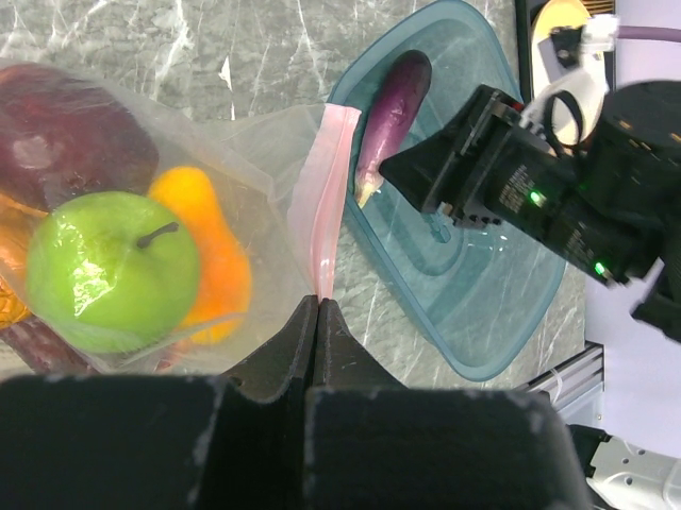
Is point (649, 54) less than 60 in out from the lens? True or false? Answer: True.
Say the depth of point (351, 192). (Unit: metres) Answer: 0.424 m.
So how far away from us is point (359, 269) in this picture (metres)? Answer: 0.439 m.
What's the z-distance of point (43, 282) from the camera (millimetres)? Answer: 191 mm.
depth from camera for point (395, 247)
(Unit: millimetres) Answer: 464 mm.
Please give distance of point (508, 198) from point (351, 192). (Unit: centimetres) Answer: 16.9 cm.
